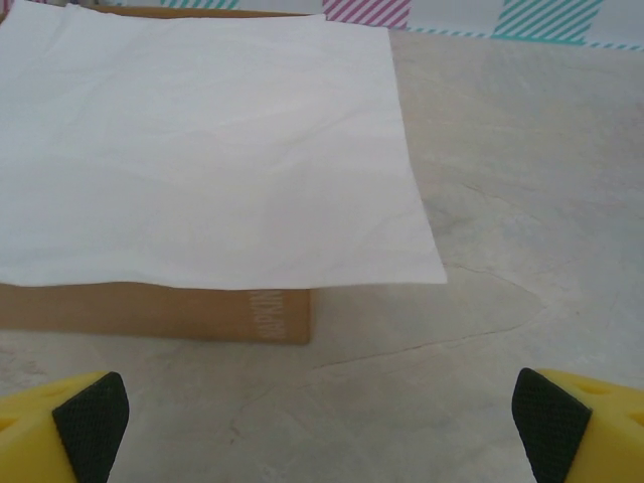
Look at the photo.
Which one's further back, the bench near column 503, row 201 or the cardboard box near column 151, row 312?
The bench

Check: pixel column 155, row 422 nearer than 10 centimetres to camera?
No

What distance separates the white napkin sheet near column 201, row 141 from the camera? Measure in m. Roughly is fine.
About 0.17 metres

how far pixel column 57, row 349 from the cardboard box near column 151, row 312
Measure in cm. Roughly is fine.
About 6 centimetres

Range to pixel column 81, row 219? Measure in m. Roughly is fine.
About 0.14 metres

